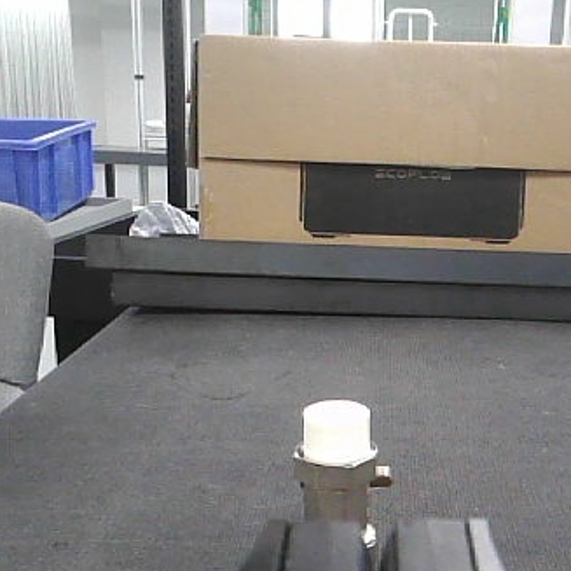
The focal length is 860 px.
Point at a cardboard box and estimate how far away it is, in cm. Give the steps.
Location: (418, 144)
Endpoints: (410, 245), (416, 42)
Size in the image = sqrt((416 - 410)^2 + (245 - 42)^2) = 203 px
Actual size: about 20.6 cm
Depth = focal length * actual size / size in the image = 860 * 20.6 / 203 = 87.3 cm
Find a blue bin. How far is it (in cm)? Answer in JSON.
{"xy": [34, 165], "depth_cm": 136.4}
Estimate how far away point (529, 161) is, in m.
0.879
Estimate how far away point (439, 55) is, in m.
0.863
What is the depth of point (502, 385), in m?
0.737
